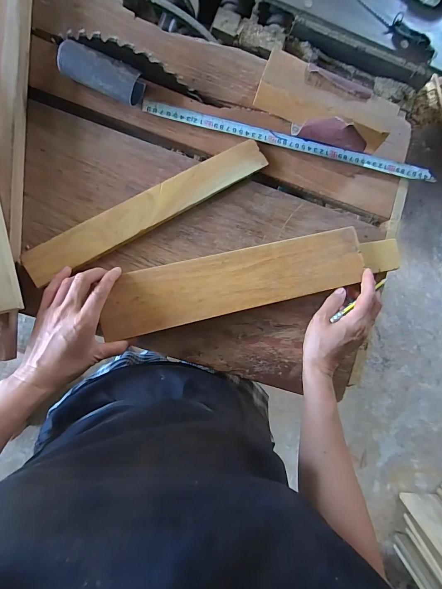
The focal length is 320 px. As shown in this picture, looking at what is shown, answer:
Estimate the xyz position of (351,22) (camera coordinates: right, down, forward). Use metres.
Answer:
(0.245, -0.509, 0.597)

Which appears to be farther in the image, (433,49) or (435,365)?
(435,365)

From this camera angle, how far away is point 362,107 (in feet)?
1.48

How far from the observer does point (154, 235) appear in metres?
0.45

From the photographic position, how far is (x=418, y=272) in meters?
1.43

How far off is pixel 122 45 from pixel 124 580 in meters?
0.55

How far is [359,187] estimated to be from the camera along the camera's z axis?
19.63 inches

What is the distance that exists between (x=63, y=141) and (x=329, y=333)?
454 mm

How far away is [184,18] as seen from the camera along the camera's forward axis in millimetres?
555

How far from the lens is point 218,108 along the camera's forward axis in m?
0.48

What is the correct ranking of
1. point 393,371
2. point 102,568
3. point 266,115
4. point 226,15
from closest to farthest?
point 102,568
point 266,115
point 226,15
point 393,371

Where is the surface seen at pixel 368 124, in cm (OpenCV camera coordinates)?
(21.2, -24.5, 45.8)

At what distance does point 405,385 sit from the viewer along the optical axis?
137.3 cm

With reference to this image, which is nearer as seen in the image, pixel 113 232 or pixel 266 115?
pixel 113 232

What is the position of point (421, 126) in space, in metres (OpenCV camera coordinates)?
(0.932, -0.780, 1.483)

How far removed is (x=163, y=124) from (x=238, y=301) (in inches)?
11.16

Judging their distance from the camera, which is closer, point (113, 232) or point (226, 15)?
point (113, 232)

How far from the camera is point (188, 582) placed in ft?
0.45

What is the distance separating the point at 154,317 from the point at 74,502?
0.871 feet

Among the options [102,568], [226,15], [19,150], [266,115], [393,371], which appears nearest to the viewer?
[102,568]

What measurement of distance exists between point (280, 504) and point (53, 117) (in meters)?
0.54

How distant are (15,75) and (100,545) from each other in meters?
0.53

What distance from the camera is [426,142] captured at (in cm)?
147.8
